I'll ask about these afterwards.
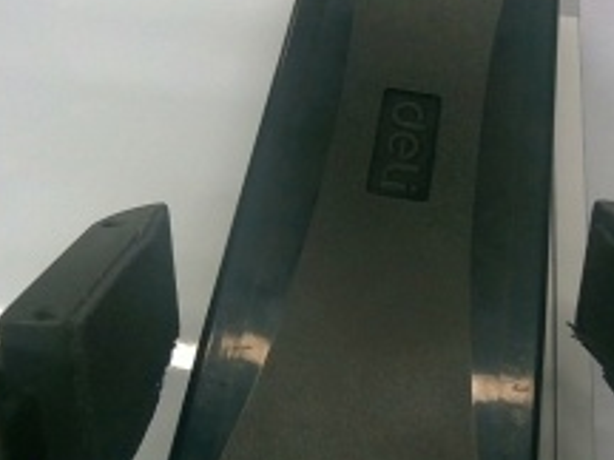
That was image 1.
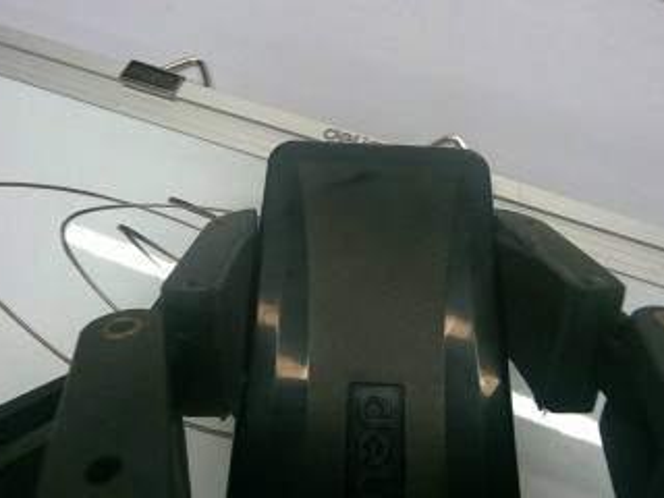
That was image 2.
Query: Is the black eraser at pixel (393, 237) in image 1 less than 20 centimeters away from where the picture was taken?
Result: yes
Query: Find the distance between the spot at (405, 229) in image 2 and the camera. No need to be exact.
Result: The depth of the spot at (405, 229) in image 2 is 9 centimeters.
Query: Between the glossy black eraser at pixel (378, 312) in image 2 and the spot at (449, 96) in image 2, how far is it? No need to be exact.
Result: distance from the spot at (449, 96) in image 2 to the glossy black eraser at pixel (378, 312) in image 2 is roughly 10 centimeters
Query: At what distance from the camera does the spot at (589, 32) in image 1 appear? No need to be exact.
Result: The picture puts the spot at (589, 32) in image 1 at a depth of 16 centimeters.
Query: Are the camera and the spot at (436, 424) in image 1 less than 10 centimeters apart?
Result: yes
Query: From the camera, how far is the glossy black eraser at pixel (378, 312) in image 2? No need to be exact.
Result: The glossy black eraser at pixel (378, 312) in image 2 lies at roughly 8 centimeters from the camera.
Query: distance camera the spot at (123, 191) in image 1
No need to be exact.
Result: Seen from the camera, the spot at (123, 191) in image 1 lies at a depth of 14 centimeters.
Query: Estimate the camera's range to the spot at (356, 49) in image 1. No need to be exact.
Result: Along the camera's viewing axis, the spot at (356, 49) in image 1 is 11 centimeters out.
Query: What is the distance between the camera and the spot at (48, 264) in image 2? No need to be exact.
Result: Looking through the camera, the spot at (48, 264) in image 2 is about 12 centimeters away.
